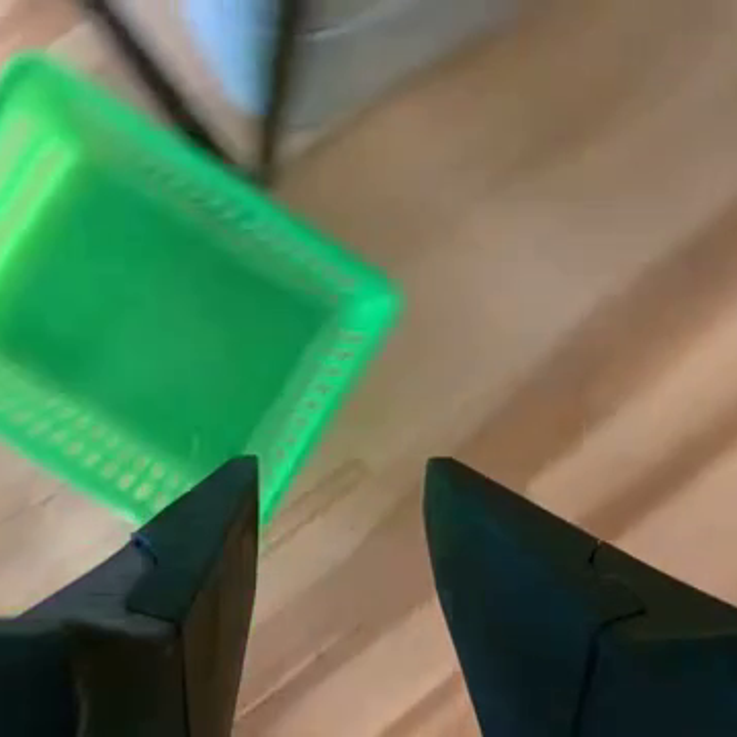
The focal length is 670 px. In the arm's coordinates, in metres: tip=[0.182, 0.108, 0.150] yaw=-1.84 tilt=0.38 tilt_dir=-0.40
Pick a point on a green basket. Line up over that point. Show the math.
Green basket: pixel (115, 336)
Going straight down, the gripper lands at: (305, 437)
Error right in the image ≈ -0.075 m
Error up in the image ≈ 0.038 m
Image right, in the arm's axes = (cos(yaw), sin(yaw)) = (cos(-1.84), sin(-1.84)) = (-0.266, -0.964)
Image up, in the arm's axes = (-sin(yaw), cos(yaw)) = (0.964, -0.266)
Move = error right · image right + error up · image up = -0.075 · (-0.266, -0.964) + 0.038 · (0.964, -0.266) = (0.057, 0.062) m
Goal = tip + move = (0.182, 0.108) + (0.057, 0.062) = (0.239, 0.170) m
Length of the move = √(0.057² + 0.062²) = 0.084 m
Already lined up (within 0.02 m)? 0.084 ≥ 0.02, so no
